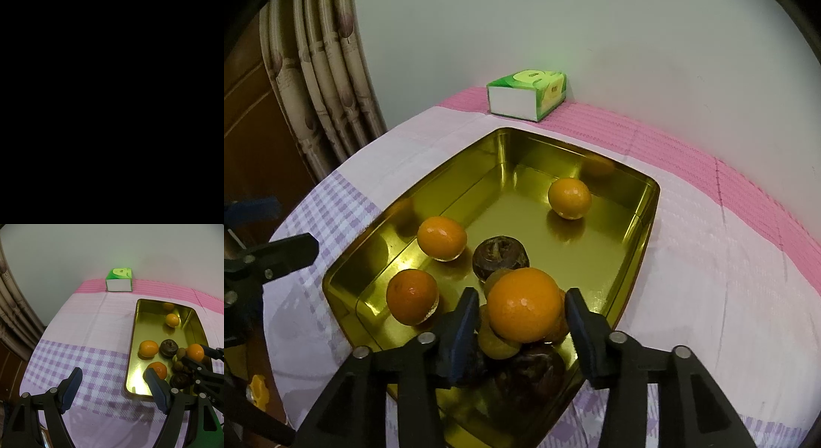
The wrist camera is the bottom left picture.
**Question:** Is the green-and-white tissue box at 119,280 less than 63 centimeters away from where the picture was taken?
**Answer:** Yes.

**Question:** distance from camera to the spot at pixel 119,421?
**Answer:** The z-distance from the camera to the spot at pixel 119,421 is 14.7 centimeters.

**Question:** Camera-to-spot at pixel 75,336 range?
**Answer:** From where the picture was taken, the spot at pixel 75,336 is about 27.5 centimeters away.

